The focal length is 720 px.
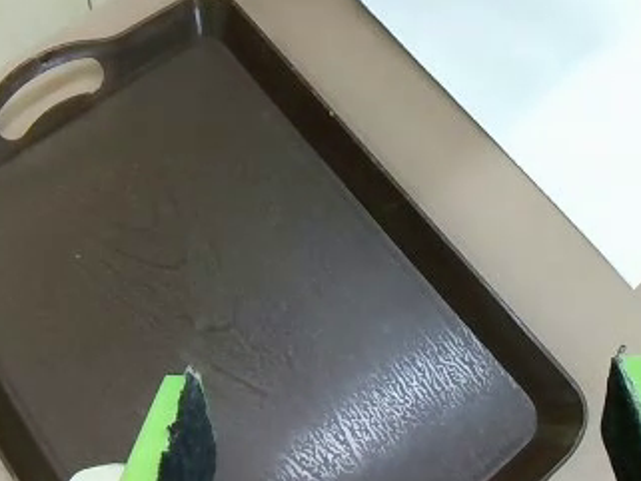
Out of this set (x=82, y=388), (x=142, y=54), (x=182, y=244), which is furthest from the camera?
(x=142, y=54)

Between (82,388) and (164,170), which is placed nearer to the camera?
(82,388)

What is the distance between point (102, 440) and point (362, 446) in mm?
151

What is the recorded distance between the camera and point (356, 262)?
1.454 feet

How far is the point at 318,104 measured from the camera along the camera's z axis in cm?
45.1

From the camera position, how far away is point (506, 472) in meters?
0.398

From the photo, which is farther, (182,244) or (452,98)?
(452,98)

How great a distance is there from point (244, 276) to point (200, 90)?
0.443 ft

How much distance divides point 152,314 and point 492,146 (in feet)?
0.817

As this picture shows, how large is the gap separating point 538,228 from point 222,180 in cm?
20.8

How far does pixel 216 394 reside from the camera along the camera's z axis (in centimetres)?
41.2

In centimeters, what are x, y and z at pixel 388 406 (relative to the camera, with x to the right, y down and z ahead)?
(3.8, 9.7, 41.4)

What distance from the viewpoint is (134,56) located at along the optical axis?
0.479 meters

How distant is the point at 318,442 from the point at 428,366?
0.079m

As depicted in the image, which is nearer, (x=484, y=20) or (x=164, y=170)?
(x=164, y=170)

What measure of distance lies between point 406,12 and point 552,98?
126 millimetres

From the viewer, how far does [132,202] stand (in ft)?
1.480

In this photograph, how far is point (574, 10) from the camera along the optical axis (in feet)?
1.712

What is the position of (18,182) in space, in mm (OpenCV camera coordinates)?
(-202, -35, 452)

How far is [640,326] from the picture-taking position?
0.438 m

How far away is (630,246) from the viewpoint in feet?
1.497

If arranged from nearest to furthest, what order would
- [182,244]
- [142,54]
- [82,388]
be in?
1. [82,388]
2. [182,244]
3. [142,54]

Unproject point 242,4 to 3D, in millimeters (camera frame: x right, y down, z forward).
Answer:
(-60, -172, 510)
